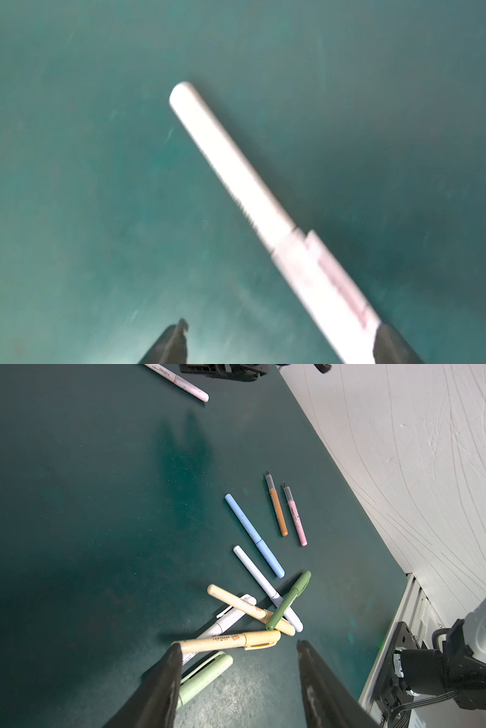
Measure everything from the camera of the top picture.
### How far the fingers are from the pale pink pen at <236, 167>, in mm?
Approximately 65 mm.

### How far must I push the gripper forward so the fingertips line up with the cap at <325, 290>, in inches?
Looks like 1.1 in.

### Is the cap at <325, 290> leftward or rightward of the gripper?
Should be right.

